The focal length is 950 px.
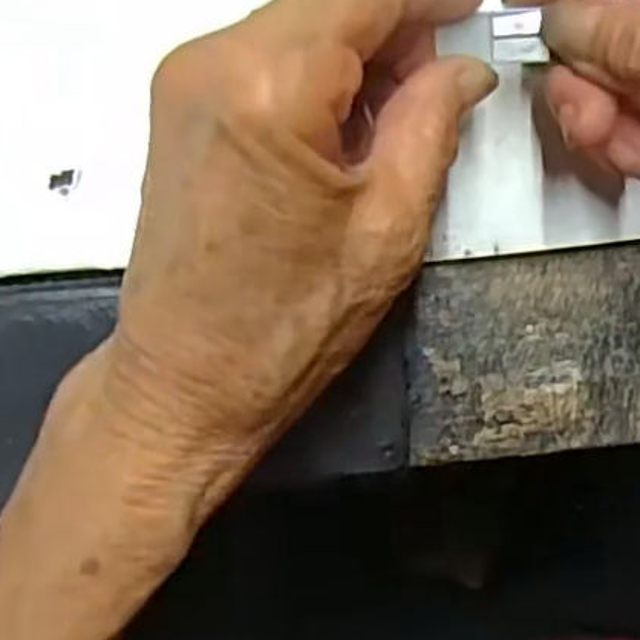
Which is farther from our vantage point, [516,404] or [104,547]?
[516,404]

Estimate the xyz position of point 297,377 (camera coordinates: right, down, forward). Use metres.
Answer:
(-0.004, 0.011, 0.192)

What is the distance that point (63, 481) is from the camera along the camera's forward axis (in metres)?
0.21

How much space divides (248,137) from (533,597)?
323 millimetres

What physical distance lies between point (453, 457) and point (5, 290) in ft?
0.41

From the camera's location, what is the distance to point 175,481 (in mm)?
197

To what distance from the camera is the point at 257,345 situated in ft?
0.61

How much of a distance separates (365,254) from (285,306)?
0.065 feet

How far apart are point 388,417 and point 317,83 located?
0.11 meters

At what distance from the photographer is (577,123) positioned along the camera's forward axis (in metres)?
0.21

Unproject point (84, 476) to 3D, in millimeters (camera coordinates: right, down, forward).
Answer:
(-47, 31, 207)

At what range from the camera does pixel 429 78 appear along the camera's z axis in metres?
0.21

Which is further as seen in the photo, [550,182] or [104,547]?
[550,182]

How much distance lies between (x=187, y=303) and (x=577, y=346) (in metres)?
0.13

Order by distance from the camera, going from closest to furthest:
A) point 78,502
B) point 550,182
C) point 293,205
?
point 293,205 < point 78,502 < point 550,182

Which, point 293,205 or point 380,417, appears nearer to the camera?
point 293,205

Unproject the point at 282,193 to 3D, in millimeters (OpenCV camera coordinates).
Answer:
(-7, -24, 178)

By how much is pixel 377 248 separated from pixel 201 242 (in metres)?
0.04

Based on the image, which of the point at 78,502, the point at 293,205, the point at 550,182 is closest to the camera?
the point at 293,205

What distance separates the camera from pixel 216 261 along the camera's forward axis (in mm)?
183

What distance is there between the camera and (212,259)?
0.602 feet

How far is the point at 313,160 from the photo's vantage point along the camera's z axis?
178mm

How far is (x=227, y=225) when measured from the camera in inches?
7.12
